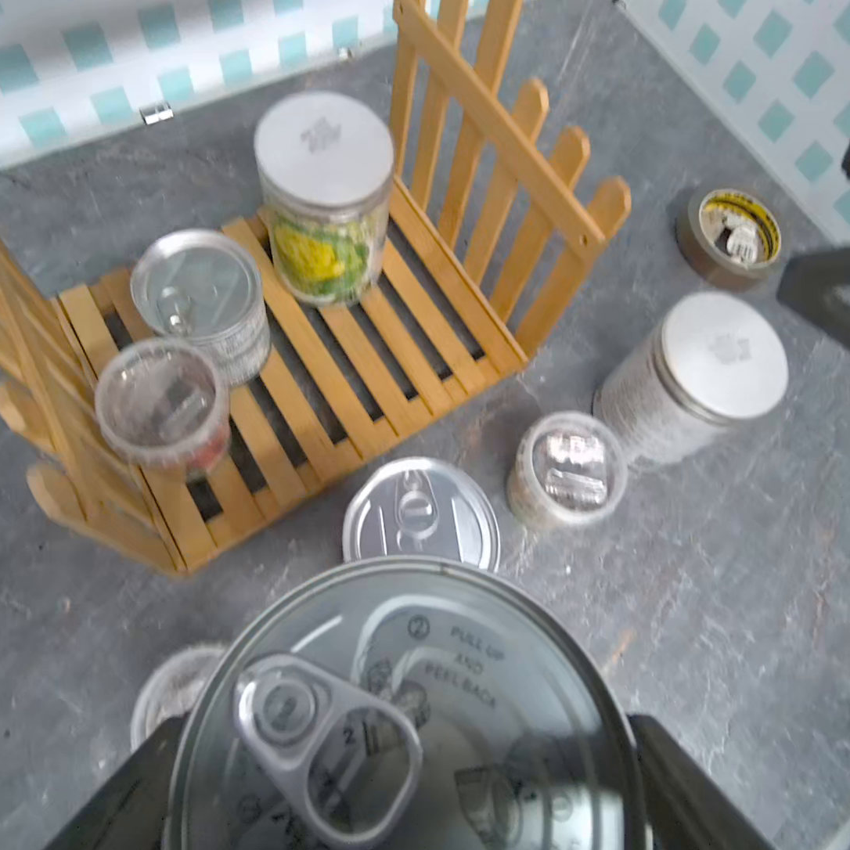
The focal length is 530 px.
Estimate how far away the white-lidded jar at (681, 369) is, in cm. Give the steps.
True size ~ 7.2 cm
Edge pixels: (653, 333), (729, 429)
Apparent size = sqrt((729 - 653)**2 + (429 - 333)**2) = 122 px
Distance from the camera = focal length * true size / apparent size = 530 * 7.2 / 122 = 31.3 cm
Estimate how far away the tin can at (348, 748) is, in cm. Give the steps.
True size ~ 7.3 cm
Edge pixels: (179, 748), (633, 748)
Apparent size = 633 - 179 = 454 px
Distance from the camera = focal length * true size / apparent size = 530 * 7.3 / 454 = 8.5 cm
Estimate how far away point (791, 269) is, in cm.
18.2
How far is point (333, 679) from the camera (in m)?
0.087
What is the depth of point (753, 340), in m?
0.334
